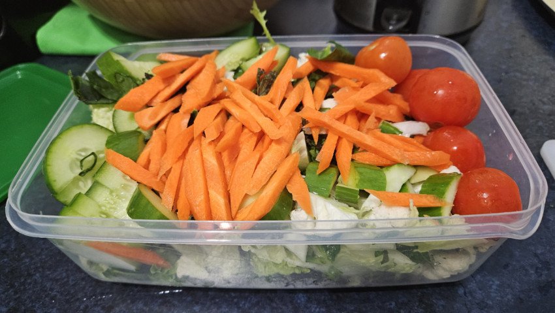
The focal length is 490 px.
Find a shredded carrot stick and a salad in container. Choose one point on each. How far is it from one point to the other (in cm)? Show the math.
Shredded carrot stick: at (407, 198), depth ≈ 19.8 cm
Salad in container: at (281, 165), depth ≈ 20.2 cm
Gap across the image ≈ 5.3 cm
Depth gap = 20.2 − 19.8 = 0.4 cm
Distance = √(gap across the image² + depth gap²) = √(5.3² + 0.4²) = 5.3 cm
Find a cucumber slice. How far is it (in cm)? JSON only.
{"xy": [72, 157], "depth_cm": 22.0}
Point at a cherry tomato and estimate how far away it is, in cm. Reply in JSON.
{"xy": [444, 97], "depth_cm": 22.1}
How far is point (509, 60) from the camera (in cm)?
30.7
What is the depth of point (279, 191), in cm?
19.7
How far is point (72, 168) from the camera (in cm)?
21.9
